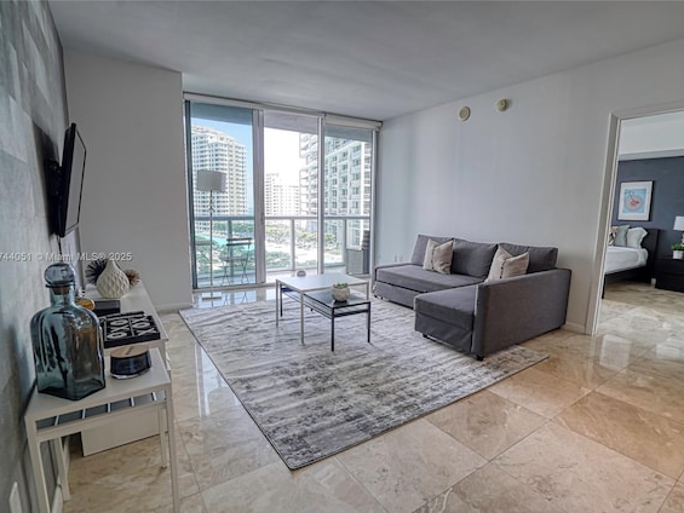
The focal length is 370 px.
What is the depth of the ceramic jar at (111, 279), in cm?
245.3
